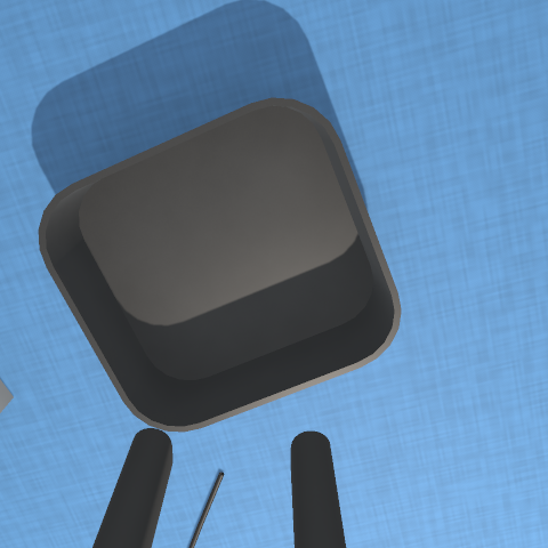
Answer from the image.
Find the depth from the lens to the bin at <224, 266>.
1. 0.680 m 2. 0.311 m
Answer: 2
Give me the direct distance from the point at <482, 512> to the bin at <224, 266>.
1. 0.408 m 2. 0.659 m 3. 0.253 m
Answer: 3
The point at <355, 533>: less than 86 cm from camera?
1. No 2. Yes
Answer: 2
